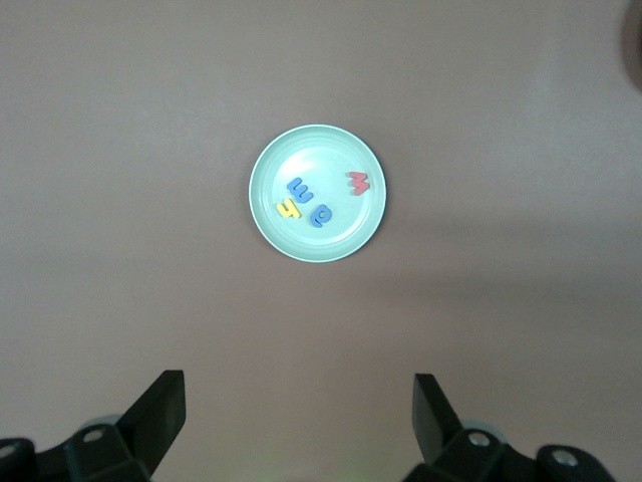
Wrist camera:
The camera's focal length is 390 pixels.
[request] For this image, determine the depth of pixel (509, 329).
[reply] 61.8cm.
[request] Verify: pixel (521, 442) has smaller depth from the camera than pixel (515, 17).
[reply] Nope.
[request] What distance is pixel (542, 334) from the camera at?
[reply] 61.7cm.
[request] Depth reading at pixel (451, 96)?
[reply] 55.7cm.
